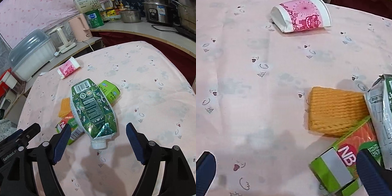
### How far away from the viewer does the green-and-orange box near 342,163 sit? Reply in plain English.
0.169 m.

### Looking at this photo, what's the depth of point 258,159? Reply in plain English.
Close to 0.182 m.

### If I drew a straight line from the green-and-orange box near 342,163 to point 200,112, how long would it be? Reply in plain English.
Around 0.160 m, point to point.

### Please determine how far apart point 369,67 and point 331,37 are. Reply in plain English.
It's about 0.085 m.

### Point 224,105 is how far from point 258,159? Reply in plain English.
0.075 m or so.

